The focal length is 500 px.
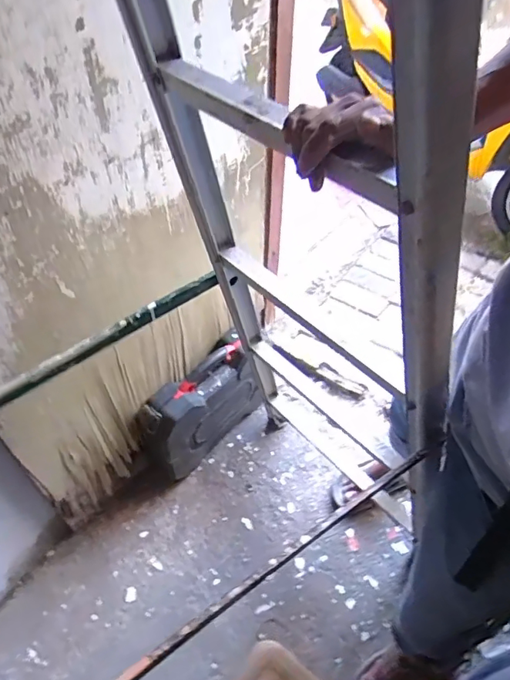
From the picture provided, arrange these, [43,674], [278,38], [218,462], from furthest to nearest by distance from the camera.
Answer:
[218,462], [43,674], [278,38]

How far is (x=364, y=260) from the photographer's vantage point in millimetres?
2106

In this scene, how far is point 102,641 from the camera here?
3.788 ft

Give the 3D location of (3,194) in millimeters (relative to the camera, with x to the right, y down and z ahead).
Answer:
(-330, -190, 661)

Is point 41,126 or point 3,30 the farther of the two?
point 41,126

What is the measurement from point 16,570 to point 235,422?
65.2cm

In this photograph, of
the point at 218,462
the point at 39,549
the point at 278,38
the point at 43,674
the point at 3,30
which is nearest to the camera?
the point at 3,30

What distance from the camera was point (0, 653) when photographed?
1.12m

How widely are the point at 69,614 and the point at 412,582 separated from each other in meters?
0.84

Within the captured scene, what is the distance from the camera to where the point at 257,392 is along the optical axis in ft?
4.67

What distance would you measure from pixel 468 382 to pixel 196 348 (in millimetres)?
880

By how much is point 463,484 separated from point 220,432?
35.32 inches

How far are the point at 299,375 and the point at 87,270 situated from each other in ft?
2.90

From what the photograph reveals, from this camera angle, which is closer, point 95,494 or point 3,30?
point 3,30

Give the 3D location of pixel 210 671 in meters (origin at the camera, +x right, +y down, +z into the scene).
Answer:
(-0.096, 0.716, 1.091)

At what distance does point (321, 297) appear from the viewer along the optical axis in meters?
2.00

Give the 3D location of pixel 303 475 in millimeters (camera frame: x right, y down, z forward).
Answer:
(135, 373, 1388)

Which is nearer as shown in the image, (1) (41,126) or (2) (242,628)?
(1) (41,126)

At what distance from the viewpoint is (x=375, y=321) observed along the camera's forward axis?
6.150ft

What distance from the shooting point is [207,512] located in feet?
4.34

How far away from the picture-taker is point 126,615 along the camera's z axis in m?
1.17

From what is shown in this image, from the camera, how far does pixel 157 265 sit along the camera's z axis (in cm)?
101.2

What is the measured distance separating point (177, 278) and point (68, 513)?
25.13 inches
